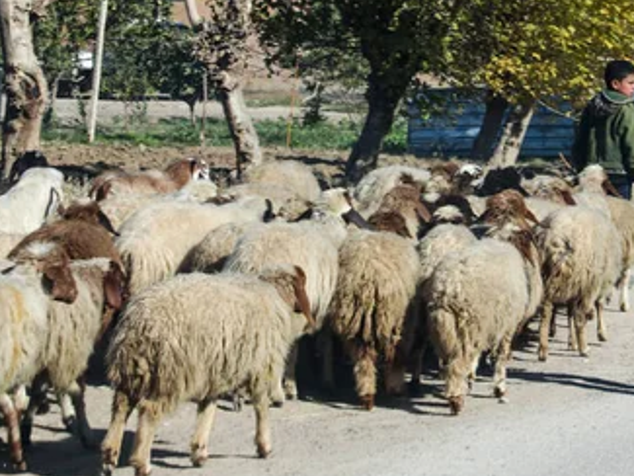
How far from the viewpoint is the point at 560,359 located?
10.6 m

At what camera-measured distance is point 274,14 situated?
1819cm

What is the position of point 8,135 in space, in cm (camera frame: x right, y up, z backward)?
(-290, 97, -1427)

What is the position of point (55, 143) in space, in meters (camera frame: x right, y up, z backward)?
(-4.08, 1.48, -23.69)

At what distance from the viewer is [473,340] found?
8.74 meters

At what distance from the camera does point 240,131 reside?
52.4 ft

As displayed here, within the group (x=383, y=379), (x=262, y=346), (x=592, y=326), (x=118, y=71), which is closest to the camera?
(x=262, y=346)

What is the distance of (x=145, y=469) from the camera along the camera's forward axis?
290 inches

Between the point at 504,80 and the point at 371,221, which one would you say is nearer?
the point at 371,221

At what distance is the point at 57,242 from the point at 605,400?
3.43 metres

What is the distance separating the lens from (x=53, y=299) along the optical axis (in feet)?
25.9

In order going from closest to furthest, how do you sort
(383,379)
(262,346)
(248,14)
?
(262,346) < (383,379) < (248,14)

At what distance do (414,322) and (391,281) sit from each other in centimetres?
32

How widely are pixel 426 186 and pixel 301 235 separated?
4090mm

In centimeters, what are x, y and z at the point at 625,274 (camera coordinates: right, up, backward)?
(252, -30, -1216)

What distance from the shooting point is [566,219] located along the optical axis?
34.0 ft

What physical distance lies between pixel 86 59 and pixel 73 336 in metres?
24.1

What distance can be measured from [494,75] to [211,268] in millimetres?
7168

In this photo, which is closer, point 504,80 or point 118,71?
point 504,80

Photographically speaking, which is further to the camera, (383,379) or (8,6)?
(8,6)

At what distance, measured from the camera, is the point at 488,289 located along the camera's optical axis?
28.8 feet

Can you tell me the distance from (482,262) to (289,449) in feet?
5.68

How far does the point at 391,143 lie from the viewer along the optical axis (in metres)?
29.4
